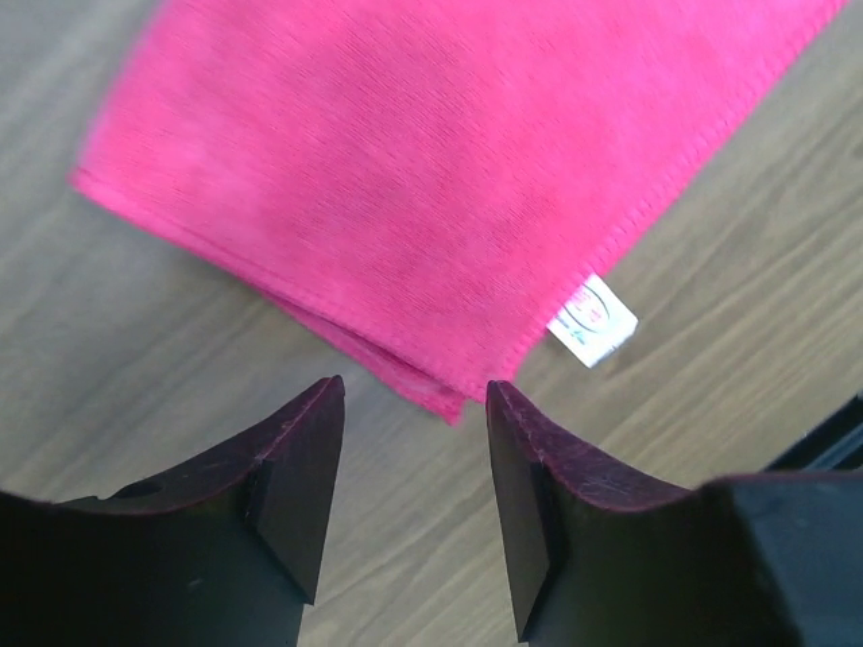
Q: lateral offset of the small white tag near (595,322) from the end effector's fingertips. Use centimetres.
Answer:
6.2 cm right
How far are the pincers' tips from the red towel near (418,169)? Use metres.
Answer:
roughly 0.063 m
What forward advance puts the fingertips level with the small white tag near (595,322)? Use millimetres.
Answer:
roughly 37 mm
